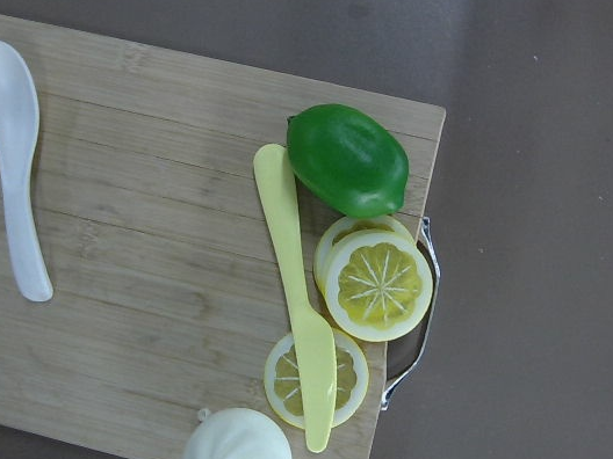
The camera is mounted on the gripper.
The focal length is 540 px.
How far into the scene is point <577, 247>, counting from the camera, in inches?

12.2

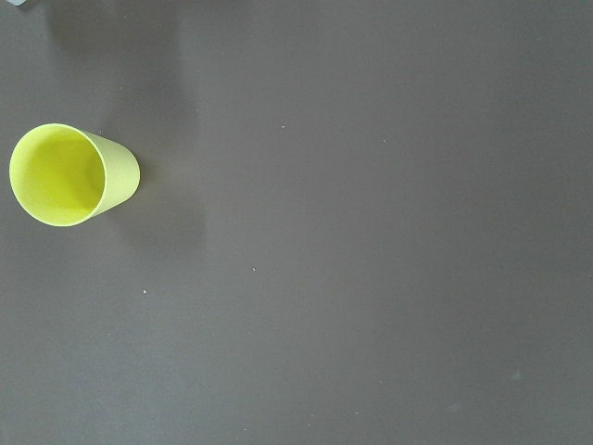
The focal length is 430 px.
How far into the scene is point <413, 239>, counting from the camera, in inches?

15.1

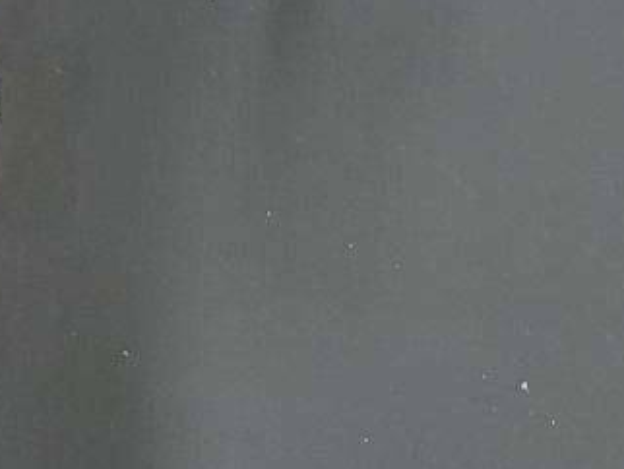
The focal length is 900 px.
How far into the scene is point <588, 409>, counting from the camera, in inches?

16.4

